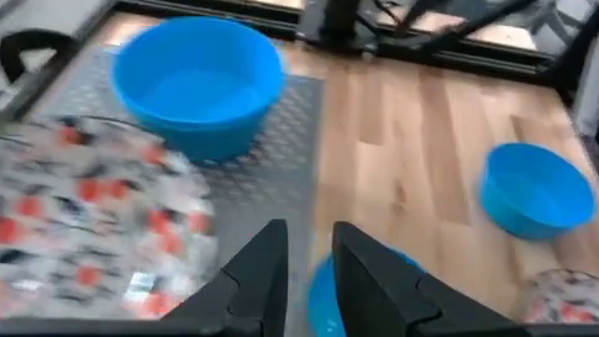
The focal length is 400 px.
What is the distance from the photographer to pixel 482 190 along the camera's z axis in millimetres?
487

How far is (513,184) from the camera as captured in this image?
0.51m

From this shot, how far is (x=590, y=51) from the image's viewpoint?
614 millimetres

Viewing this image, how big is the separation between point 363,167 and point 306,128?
190 millimetres

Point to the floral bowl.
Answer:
[45,219]

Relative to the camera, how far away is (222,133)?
25.9 cm

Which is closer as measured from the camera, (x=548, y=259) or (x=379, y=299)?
(x=379, y=299)

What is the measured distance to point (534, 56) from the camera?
2.276 feet

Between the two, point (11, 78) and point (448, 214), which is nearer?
point (448, 214)

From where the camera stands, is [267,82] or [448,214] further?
[448,214]

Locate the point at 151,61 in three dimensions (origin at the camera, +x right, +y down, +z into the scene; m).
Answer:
(-0.114, -0.083, 0.303)

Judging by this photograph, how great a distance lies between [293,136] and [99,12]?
46.5 cm

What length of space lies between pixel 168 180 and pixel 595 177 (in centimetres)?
59.1

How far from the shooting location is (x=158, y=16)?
64.5 centimetres

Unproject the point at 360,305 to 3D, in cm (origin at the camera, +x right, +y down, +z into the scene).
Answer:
(1.2, 2.8, 8.3)

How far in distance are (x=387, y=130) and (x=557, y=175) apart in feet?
0.69

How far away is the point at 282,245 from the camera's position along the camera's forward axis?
0.295ft

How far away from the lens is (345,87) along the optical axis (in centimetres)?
60.9
